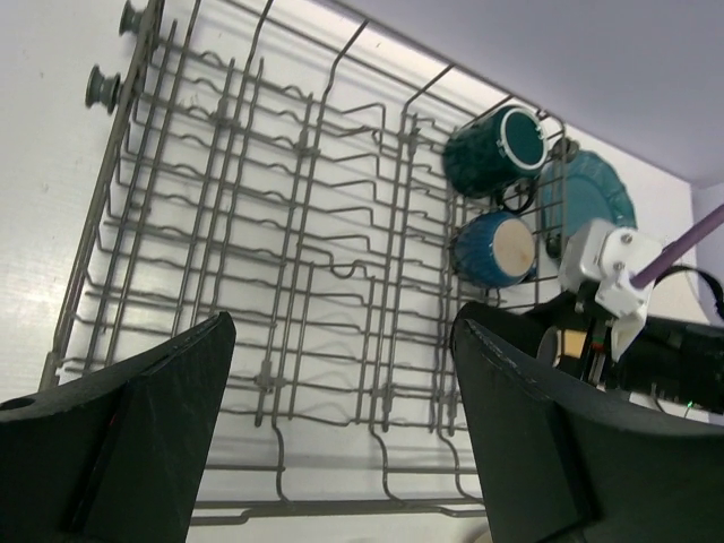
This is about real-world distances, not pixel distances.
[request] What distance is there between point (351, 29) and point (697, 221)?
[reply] roughly 29.1 in
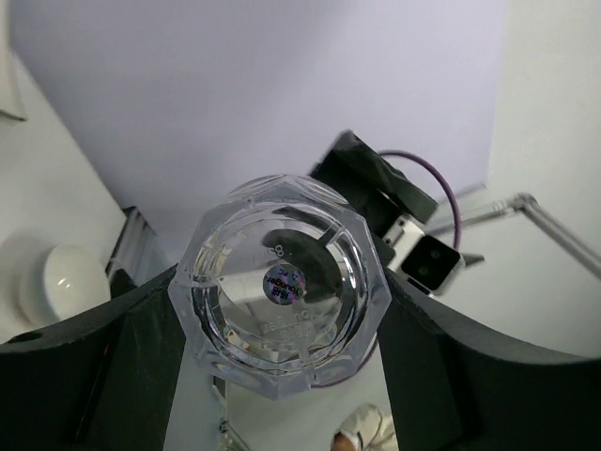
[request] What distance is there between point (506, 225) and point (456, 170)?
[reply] roughly 16.6 in
